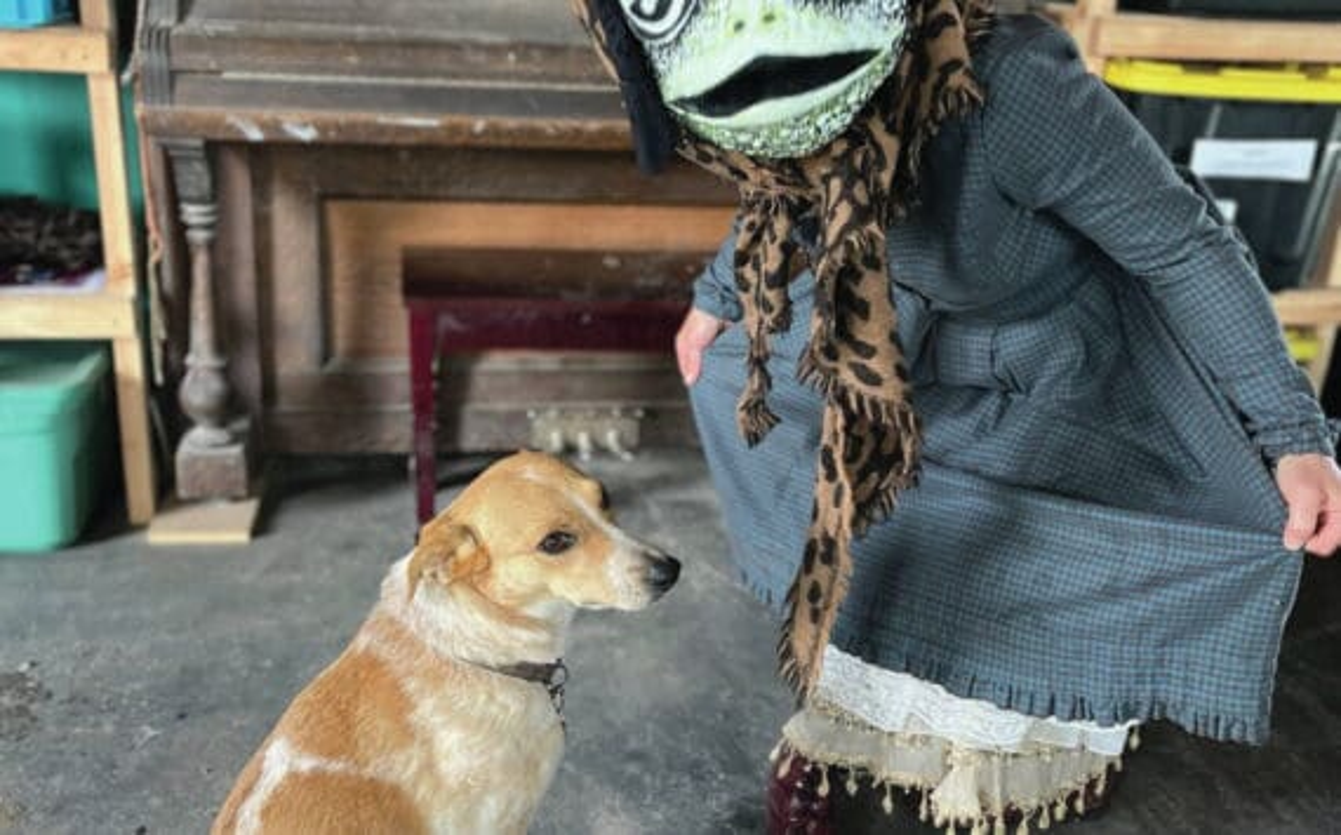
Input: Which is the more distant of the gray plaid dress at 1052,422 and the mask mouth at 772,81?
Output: gray plaid dress
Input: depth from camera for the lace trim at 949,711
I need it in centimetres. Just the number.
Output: 227.1
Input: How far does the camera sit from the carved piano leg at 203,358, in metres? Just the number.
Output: 3.108
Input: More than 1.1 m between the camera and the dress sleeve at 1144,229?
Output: yes
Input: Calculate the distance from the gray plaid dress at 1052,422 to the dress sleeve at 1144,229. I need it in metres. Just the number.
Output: 0.268
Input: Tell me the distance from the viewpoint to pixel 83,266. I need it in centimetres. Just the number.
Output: 305.5
